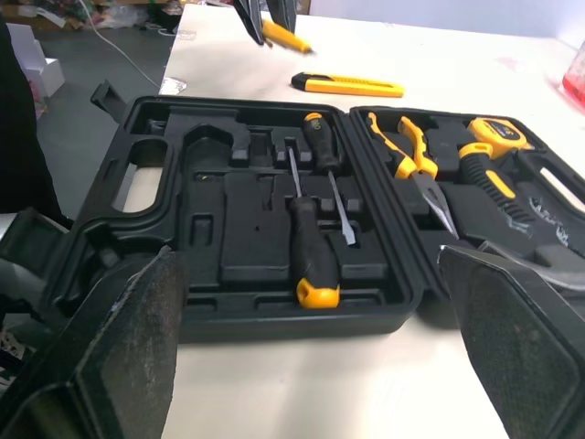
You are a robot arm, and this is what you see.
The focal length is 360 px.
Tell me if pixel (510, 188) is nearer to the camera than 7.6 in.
No
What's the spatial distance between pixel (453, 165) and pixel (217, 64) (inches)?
12.8 in
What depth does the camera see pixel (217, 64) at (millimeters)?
467 mm
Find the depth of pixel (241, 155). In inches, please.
11.3 in
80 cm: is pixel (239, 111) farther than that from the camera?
No
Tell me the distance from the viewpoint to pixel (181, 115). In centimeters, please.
31.4 cm
